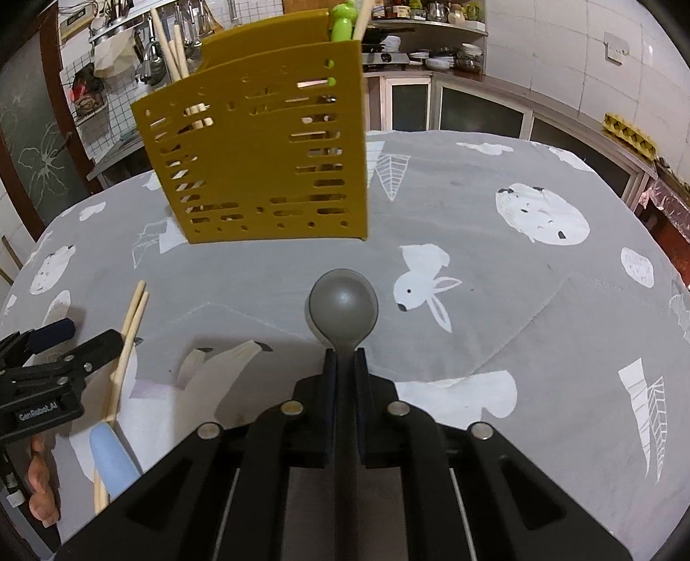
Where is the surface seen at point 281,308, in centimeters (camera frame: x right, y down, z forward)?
(-3.7, 1.6, 15.4)

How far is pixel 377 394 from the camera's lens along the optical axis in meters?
0.084

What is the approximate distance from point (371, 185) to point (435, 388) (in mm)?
178

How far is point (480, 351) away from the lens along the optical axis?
12.6 cm

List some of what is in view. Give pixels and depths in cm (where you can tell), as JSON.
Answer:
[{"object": "yellow slotted utensil holder", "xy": [263, 163], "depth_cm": 15.1}, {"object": "pale blue handle", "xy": [110, 454]}, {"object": "grey metal spoon", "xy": [342, 308], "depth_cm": 13.6}, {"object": "chopsticks", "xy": [129, 336], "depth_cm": 14.2}, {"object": "green frog-topped utensil", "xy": [342, 21]}]

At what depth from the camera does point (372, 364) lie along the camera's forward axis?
12.8 cm

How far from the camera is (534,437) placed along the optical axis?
91mm

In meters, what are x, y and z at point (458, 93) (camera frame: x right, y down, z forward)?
(0.534, -0.879, 0.975)

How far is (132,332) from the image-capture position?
0.475 feet

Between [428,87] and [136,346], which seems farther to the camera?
[428,87]

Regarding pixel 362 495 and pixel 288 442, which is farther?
pixel 362 495

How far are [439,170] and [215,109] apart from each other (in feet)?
0.681

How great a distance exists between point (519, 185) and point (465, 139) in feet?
0.372

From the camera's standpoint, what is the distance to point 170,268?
184 millimetres

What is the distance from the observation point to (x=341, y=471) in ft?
0.304

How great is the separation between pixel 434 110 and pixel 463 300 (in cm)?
138.7

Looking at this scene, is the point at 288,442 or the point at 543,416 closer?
the point at 288,442

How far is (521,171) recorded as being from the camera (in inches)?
9.67
